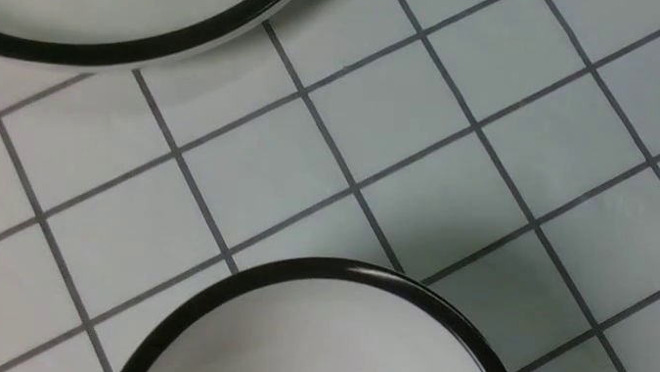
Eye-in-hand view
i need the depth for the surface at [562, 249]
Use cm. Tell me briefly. The surface at [562, 249] sits about 28.9 centimetres away.
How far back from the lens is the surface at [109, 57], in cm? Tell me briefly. The depth is 29.1 centimetres.
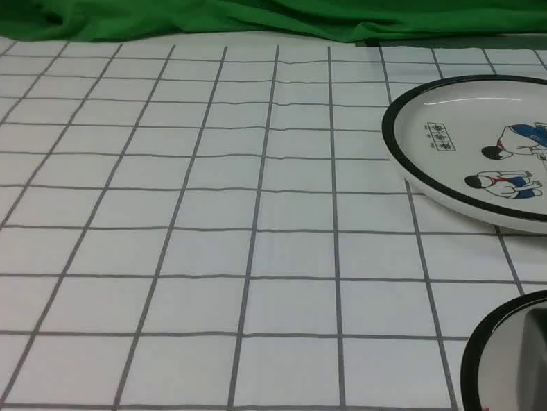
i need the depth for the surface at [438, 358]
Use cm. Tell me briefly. The surface at [438, 358] sits about 28.0 centimetres away.
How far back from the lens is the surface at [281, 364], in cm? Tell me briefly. The depth is 28.0 centimetres.
